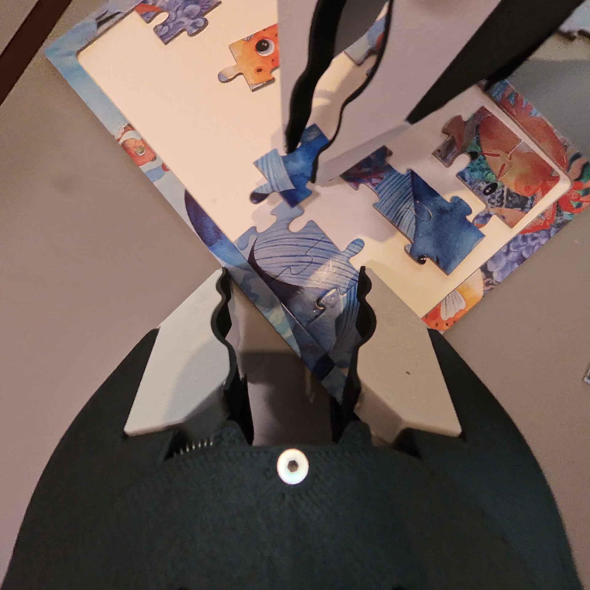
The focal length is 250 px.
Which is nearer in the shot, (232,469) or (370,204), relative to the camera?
(232,469)

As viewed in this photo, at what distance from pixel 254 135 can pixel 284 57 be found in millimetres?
61

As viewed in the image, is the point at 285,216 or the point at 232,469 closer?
the point at 232,469

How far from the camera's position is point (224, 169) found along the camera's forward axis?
0.513 feet

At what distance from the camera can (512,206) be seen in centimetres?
15.5

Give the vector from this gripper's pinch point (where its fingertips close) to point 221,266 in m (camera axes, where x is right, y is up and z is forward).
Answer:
(-0.045, 0.002, 0.000)

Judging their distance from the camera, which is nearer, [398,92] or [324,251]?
[398,92]

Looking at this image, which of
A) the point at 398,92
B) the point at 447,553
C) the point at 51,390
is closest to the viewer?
the point at 447,553

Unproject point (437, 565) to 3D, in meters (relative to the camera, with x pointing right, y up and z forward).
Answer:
(0.022, -0.042, 0.038)

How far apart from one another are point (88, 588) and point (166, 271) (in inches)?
5.42

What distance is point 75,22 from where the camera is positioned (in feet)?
0.537

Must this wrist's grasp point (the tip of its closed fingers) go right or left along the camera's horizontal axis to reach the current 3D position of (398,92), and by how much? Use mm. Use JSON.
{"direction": "right", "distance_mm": 35}

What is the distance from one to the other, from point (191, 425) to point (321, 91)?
0.643ft

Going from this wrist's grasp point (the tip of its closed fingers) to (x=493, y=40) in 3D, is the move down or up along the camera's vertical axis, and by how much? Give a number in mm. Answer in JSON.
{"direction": "up", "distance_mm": 50}

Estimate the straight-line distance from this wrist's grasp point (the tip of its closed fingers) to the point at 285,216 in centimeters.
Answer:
3.4

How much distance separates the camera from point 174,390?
0.068 m

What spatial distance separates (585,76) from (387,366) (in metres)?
0.245

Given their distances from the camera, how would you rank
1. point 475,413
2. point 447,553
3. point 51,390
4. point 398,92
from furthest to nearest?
1. point 51,390
2. point 398,92
3. point 475,413
4. point 447,553

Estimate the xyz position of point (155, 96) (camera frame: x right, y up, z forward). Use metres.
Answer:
(-0.090, 0.128, 0.160)

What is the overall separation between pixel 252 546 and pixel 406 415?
4.3cm

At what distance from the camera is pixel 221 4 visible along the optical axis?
164 millimetres

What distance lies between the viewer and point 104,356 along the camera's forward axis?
14.7 cm

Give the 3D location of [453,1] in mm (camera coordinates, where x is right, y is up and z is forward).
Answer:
(40, 74, 63)

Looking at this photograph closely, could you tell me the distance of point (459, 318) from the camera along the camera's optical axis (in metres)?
0.150

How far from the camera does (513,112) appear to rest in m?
0.159

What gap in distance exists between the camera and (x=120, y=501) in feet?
0.146

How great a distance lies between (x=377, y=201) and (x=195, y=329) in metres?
0.130
